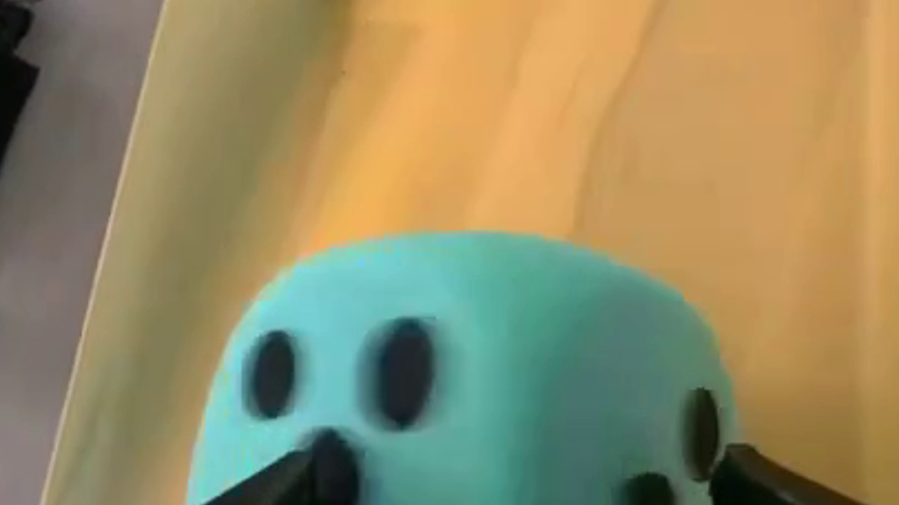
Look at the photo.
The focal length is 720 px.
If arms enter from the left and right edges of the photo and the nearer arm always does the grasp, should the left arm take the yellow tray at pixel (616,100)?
no
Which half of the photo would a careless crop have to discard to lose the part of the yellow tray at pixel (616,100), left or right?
right
